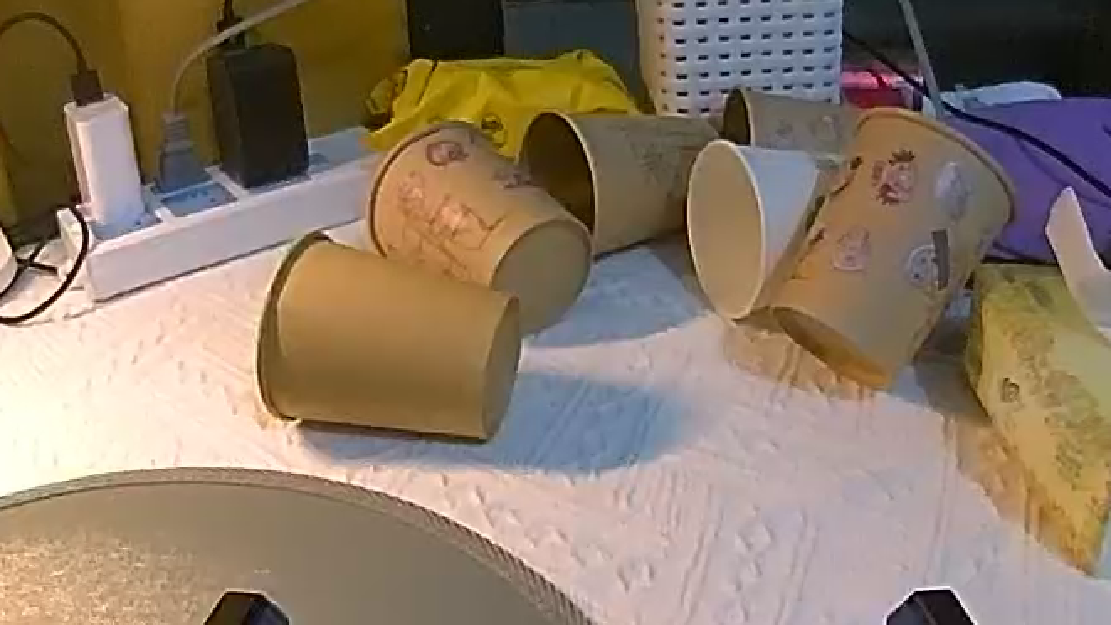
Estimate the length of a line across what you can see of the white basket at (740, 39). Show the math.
True span ≈ 10.2 cm
Edges: (638, 46), (841, 30)
Span in the image = sqrt((841 - 638)^2 + (46 - 30)^2) = 204 px
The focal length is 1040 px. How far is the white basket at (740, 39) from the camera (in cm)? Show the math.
Depth = focal length * true span / span in the image = 1040 * 10.2 / 204 = 52.0 cm
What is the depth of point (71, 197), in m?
0.520
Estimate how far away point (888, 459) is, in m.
0.338
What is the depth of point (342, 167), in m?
0.530
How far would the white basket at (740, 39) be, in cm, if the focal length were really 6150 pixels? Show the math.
Depth = focal length * true span / span in the image = 6150 * 10.2 / 204 = 307.5 cm
